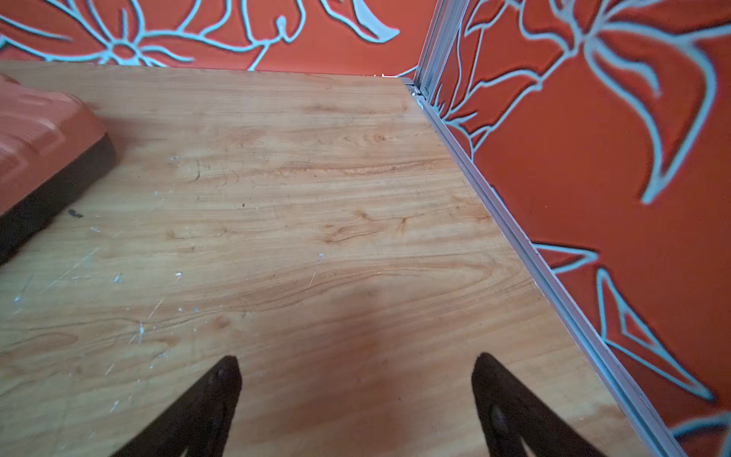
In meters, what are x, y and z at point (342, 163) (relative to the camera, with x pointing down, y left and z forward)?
(-0.062, 0.017, 0.287)

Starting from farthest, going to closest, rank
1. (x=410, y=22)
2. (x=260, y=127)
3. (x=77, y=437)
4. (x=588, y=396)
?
(x=410, y=22), (x=260, y=127), (x=588, y=396), (x=77, y=437)

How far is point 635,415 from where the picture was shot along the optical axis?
0.22 metres

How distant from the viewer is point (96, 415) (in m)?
0.14

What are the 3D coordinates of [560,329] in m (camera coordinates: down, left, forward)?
(0.082, -0.167, 0.210)

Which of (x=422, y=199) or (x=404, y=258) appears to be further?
(x=422, y=199)

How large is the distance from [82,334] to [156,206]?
98 mm

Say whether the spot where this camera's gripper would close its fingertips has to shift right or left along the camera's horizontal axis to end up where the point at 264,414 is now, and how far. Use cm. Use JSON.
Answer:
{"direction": "left", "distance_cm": 5.5}

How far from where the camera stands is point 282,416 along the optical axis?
150 millimetres

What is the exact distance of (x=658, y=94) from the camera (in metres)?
0.20

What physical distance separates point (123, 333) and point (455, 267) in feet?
0.81

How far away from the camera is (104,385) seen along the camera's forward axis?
5.70 inches

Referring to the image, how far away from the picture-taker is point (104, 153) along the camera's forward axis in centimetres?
21.8

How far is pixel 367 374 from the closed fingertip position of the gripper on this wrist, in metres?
0.09

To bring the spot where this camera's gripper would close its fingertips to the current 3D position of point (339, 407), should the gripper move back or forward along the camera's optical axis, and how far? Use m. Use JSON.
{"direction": "forward", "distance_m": 0.061}

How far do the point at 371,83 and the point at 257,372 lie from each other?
0.40 meters

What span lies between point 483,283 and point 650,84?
0.653ft

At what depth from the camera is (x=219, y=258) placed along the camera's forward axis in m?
0.20

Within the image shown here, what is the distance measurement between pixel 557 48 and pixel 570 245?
0.643 feet

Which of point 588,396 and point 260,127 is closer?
point 588,396

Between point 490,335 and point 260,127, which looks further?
point 260,127

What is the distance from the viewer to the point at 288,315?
0.599ft

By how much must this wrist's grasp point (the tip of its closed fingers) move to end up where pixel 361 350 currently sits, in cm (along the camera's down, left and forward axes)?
(3.2, -0.2, 8.2)

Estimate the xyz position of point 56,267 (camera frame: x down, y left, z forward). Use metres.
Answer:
(0.029, 0.209, 0.177)

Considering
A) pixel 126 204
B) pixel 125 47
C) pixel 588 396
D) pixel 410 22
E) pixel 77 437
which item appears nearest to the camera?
pixel 77 437

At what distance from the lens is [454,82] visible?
0.43 m

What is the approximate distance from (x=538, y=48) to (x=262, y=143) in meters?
0.33
